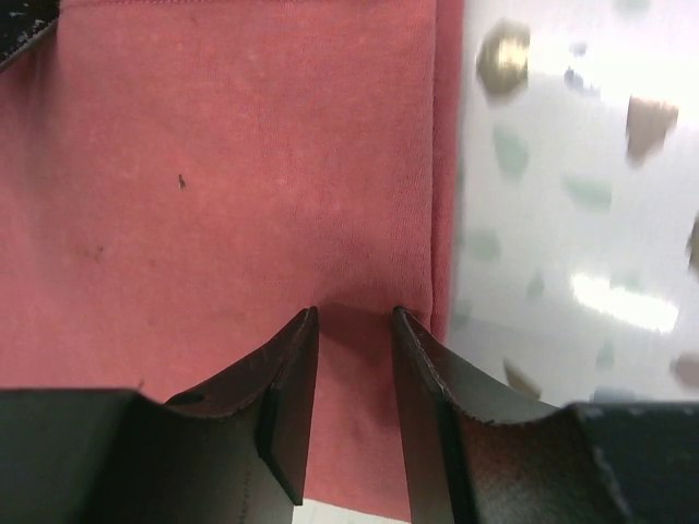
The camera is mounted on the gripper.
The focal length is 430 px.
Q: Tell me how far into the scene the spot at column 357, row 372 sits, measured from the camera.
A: Its depth is about 15.3 centimetres.
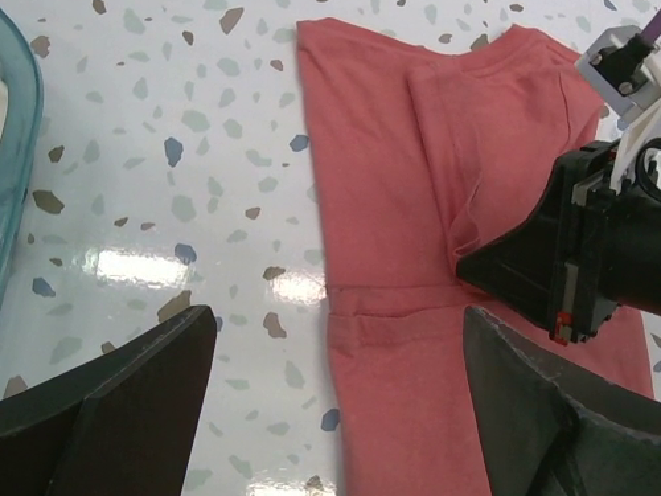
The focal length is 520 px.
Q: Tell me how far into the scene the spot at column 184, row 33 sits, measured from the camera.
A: Its depth is about 38.5 centimetres.
